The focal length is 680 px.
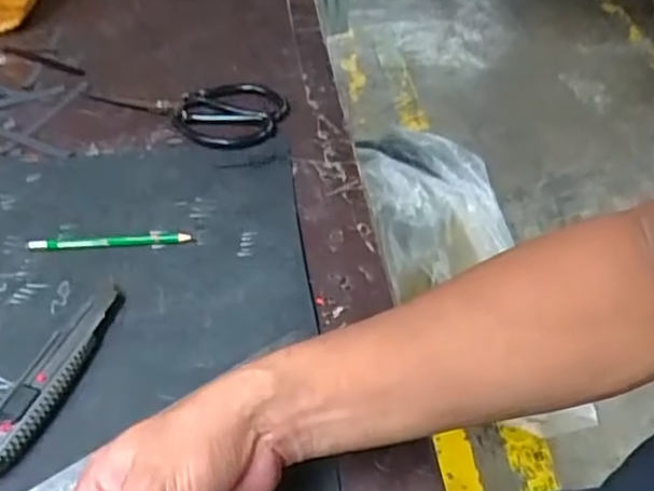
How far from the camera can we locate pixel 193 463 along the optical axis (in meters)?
0.325

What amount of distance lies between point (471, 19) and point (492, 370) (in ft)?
8.041

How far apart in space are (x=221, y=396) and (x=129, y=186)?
32.3 centimetres

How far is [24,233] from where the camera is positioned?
57.7 centimetres

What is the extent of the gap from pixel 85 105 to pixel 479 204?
0.976 m

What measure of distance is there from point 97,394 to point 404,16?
7.899 feet

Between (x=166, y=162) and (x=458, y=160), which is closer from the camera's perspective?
(x=166, y=162)

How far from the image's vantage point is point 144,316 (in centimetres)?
50.5

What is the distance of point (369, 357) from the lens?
14.44 inches

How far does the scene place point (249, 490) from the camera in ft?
1.161

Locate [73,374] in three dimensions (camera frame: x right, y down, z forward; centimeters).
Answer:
(-17.4, 8.9, 45.4)

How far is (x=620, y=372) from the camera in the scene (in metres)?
0.375

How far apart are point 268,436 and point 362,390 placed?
0.183 ft

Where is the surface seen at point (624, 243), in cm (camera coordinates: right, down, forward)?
(16.2, -0.1, 38.0)

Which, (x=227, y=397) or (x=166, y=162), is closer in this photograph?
(x=227, y=397)

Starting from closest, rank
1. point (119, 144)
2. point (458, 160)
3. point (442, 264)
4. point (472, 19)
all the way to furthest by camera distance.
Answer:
point (119, 144) → point (442, 264) → point (458, 160) → point (472, 19)

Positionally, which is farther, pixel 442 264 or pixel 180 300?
pixel 442 264

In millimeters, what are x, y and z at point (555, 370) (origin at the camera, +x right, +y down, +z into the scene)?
(123, 68, 372)

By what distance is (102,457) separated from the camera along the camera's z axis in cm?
34.5

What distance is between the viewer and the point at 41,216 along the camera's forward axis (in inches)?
23.32

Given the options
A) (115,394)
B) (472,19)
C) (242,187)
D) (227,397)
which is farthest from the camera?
(472,19)

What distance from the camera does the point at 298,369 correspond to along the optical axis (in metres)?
0.362
